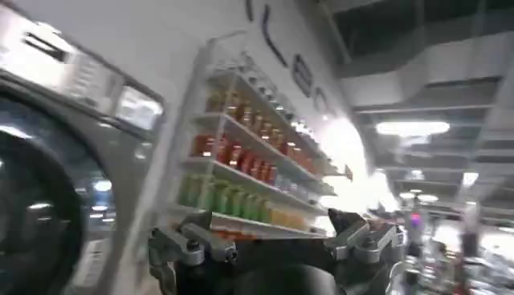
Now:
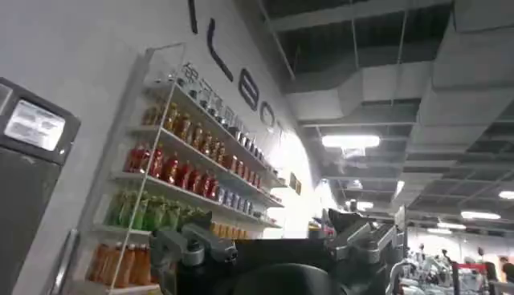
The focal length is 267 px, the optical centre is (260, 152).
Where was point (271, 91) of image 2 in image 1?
[325, 76]
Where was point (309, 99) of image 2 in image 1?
[366, 84]
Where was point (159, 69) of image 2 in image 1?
[221, 58]
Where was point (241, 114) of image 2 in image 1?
[295, 100]
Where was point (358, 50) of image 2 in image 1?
[425, 26]
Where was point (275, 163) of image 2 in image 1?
[328, 150]
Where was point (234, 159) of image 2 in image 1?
[290, 146]
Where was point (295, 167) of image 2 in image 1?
[348, 155]
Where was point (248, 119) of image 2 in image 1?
[302, 106]
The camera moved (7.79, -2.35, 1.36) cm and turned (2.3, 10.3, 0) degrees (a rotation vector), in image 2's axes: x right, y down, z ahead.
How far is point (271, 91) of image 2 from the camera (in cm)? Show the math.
Same point in image 1: (325, 76)
Lens distortion: small
Corrected for the turn = (325, 76) rotated by (-2.3, -10.3, 0) degrees = (275, 89)
Disparity in x = 275 − 271 = 4 px, too small to triangulate
Depth ≈ 436.0 cm
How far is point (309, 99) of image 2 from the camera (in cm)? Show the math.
Same point in image 1: (366, 84)
Lens distortion: small
Corrected for the turn = (366, 84) rotated by (-2.3, -10.3, 0) degrees = (313, 99)
Disparity in x = 313 − 309 = 4 px, too small to triangulate
Depth ≈ 481.3 cm
